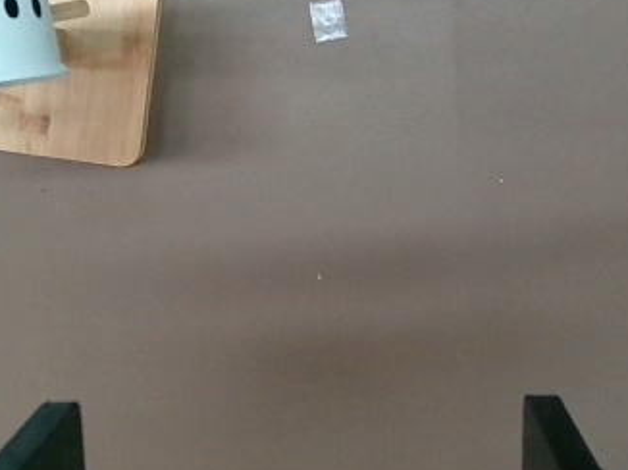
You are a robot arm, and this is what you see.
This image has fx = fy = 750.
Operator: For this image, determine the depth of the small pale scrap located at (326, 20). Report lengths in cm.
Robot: 55.4
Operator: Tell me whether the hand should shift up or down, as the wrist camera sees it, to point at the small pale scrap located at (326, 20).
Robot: up
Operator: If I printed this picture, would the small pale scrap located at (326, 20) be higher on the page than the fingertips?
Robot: yes
